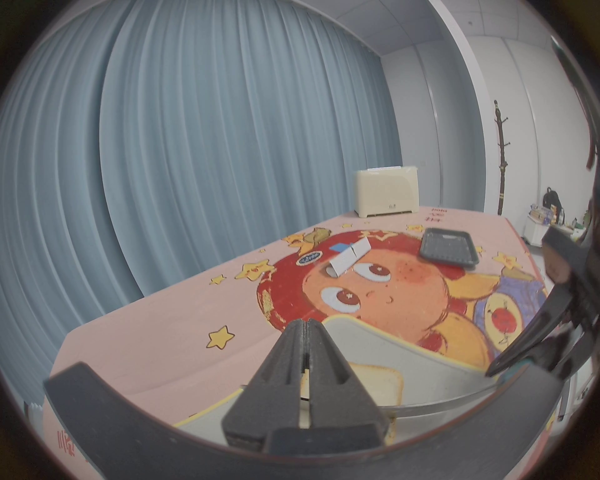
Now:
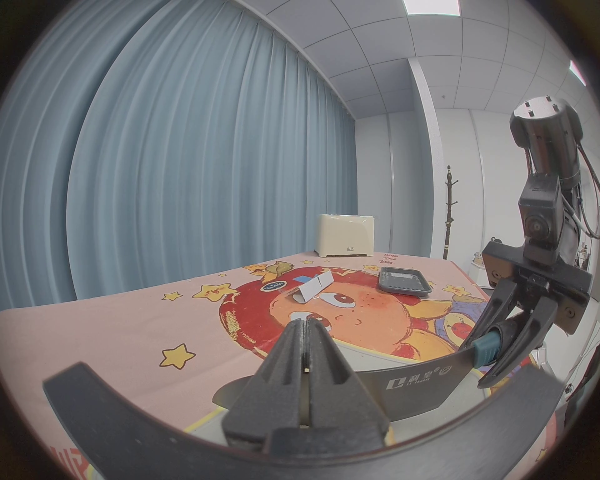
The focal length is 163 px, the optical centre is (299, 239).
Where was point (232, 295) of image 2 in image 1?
[269, 272]
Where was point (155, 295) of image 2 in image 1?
[203, 281]
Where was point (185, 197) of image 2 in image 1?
[218, 179]
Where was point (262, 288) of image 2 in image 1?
[297, 261]
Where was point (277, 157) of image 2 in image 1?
[302, 115]
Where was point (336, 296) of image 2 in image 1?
[371, 267]
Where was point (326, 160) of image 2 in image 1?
[357, 107]
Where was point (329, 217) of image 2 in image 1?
[366, 173]
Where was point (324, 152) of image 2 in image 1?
[353, 99]
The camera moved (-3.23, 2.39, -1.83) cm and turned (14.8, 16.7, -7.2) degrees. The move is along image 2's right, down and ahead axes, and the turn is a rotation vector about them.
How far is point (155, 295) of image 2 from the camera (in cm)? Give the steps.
In image 1: (203, 281)
Lens distortion: too large to triangulate
Depth by eye ≈ 22.5 cm
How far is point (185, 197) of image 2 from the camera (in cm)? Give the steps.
In image 1: (218, 179)
Lens distortion: too large to triangulate
Depth by eye ≈ 71.6 cm
